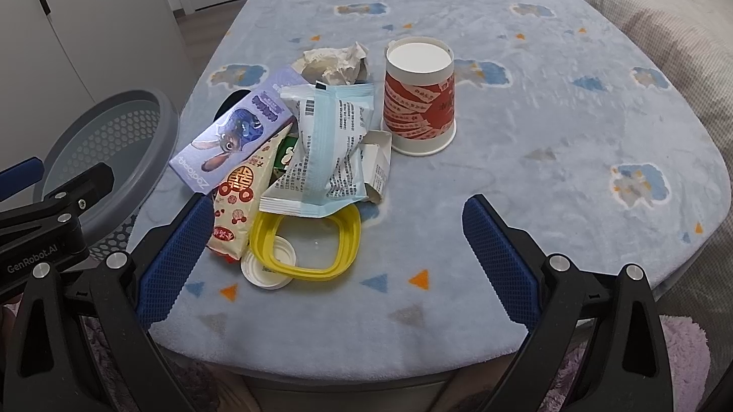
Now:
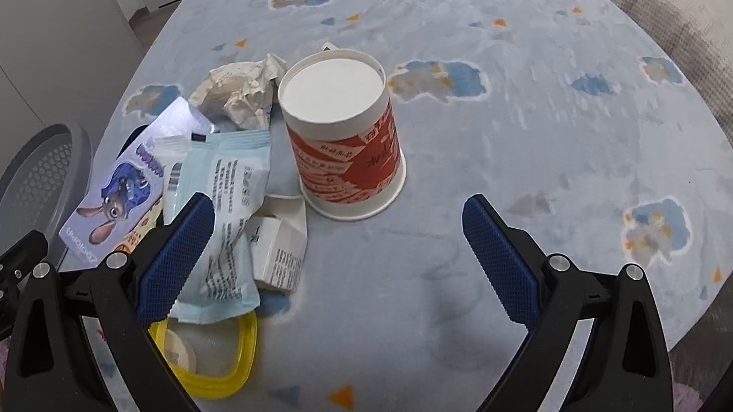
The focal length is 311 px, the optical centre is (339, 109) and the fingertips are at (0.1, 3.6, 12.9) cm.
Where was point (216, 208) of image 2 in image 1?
[342, 127]
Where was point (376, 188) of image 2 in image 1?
[441, 129]
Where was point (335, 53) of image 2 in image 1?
[418, 39]
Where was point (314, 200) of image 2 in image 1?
[395, 139]
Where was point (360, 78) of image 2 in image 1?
[437, 53]
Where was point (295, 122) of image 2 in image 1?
[399, 73]
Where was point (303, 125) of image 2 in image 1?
[405, 74]
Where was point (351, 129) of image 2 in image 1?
[434, 79]
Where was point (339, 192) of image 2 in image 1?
[418, 128]
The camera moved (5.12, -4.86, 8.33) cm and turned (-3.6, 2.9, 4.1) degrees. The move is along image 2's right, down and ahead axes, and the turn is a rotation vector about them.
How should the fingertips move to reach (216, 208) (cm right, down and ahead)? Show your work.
Match in image 1: (342, 127)
Lens distortion: too large to triangulate
Estimated depth: about 13.7 cm
Right of the camera: about -6.0 cm
Down from the camera: about 4.8 cm
From the fingertips = (right, down, depth) - fingertips = (-6.0, 4.8, 13.7) - (0.1, 3.6, 12.9) = (-6.1, 1.2, 0.8) cm
Would closing now pinch that exact spot? no
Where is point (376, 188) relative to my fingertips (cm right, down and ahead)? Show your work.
Match in image 1: (441, 129)
Lens distortion: small
With the camera's turn undone = (441, 129) rotated by (3.6, -2.9, -4.1) degrees = (424, 103)
Shift in y = 103 - 188 = -85 px
Pixels from centre = 103 - 109 = -6 px
Depth = (focal length * move down - pixels from centre * move ahead) / shift = (311 * (-4.86) - (-6) * 8.33) / (-85) = (-1511.46 - (-49.98)) / (-85) = -1461.48 / (-85) = 17.2 cm
Right of the camera = (x - centre x) * depth / focal length = (376 - 339) * 17.2 / 311 = 2.0 cm
Down from the camera = (y - centre y) * depth / focal length = (188 - 109) * 17.2 / 311 = 4.4 cm
From the fingertips = (right, down, depth) - fingertips = (2.0, 4.4, 17.2) - (0.1, 3.6, 12.9) = (1.9, 0.8, 4.3) cm
Would closing now pinch that exact spot? no
